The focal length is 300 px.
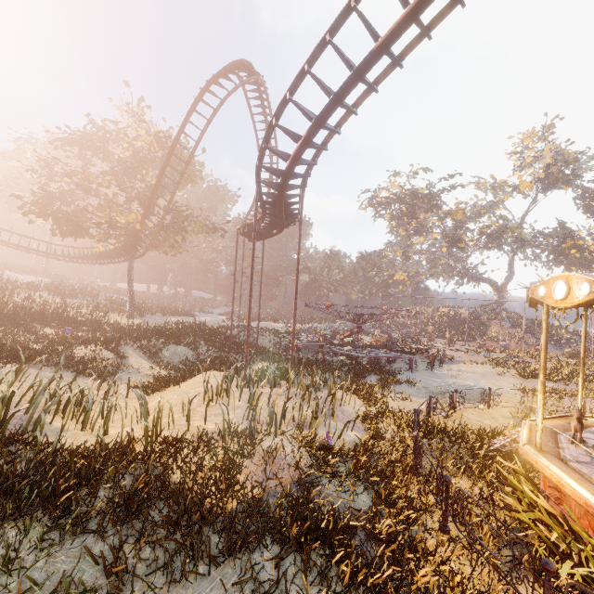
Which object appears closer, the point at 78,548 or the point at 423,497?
the point at 78,548

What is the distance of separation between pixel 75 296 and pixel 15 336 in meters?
23.2

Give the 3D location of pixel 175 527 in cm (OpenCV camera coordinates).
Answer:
(-189, 359, 463)

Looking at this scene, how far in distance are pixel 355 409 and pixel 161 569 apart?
942 centimetres

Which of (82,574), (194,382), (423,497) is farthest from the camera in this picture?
(194,382)

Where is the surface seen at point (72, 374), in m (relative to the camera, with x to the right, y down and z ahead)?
(-9.47, 3.27, 12.55)

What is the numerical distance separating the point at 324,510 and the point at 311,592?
1880mm

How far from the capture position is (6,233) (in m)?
70.0

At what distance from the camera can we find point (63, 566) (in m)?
4.02

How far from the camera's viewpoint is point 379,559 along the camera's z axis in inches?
211

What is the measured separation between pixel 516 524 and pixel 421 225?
4926cm

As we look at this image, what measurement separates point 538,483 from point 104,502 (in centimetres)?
1050

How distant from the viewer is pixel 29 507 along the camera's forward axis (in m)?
4.55

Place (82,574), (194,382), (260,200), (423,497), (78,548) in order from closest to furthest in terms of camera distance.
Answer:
(82,574), (78,548), (423,497), (194,382), (260,200)

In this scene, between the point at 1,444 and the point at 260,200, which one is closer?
the point at 1,444

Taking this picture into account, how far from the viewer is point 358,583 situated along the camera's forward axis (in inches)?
173

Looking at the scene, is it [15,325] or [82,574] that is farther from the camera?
[15,325]

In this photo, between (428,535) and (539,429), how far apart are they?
3.36 m

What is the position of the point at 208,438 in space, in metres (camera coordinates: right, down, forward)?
(-2.23, 3.56, 7.46)

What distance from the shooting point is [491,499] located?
7.47 meters

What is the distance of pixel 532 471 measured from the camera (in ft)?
28.5

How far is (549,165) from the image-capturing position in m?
49.6

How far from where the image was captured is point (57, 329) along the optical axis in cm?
1836
